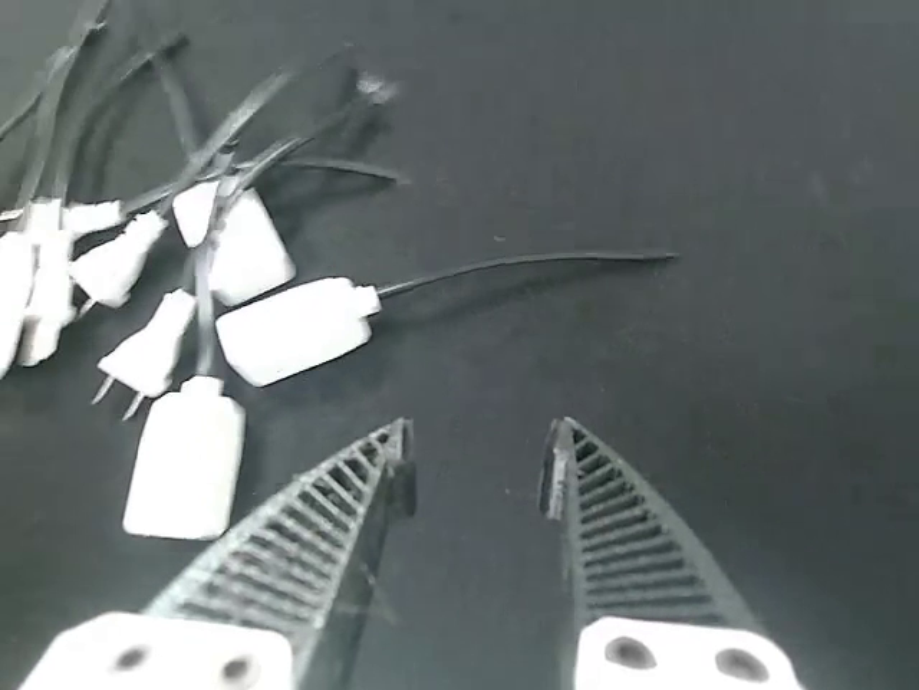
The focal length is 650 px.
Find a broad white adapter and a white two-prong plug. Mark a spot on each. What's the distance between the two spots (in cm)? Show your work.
Broad white adapter: at (250, 265), depth: about 25.4 cm
White two-prong plug: at (141, 362), depth: about 23.8 cm
Offset across the image: about 5.1 cm
Depth offset = 25.4 - 23.8 = 1.6 cm
Straight-line distance = sqrt(offset across the image^2 + depth offset^2) = sqrt(5.1^2 + 1.6^2) = 5.3 cm
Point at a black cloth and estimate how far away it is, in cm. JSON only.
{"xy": [733, 135], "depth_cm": 28.4}
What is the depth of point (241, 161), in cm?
28.3
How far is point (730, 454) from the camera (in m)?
0.243
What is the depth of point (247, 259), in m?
0.257
